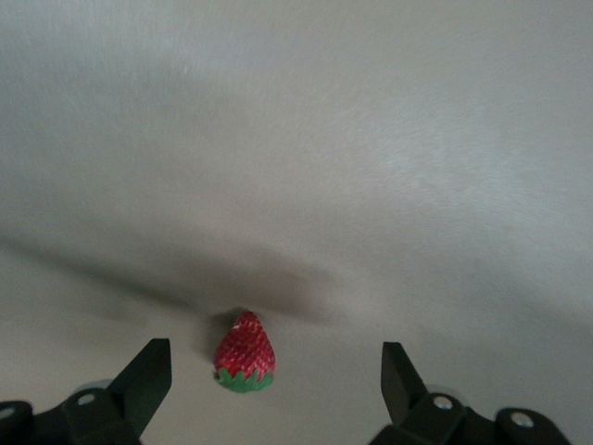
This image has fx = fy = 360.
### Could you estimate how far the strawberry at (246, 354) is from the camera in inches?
Approx. 6.4 in.

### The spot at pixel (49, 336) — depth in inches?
Approx. 7.1 in.

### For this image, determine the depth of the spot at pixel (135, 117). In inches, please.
Approx. 6.2 in.

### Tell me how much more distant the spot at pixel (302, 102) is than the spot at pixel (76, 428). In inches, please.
Approx. 2.8 in.

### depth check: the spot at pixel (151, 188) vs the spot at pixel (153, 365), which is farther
The spot at pixel (151, 188).

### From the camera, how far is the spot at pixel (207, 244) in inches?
Approx. 6.8 in.

